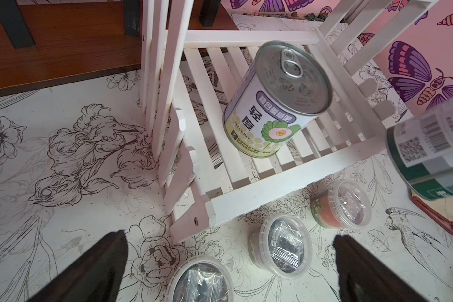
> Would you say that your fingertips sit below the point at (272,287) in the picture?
no
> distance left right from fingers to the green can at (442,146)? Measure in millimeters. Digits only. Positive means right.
+171
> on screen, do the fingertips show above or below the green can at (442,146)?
below
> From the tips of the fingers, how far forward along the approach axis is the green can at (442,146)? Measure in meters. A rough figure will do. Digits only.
0.09
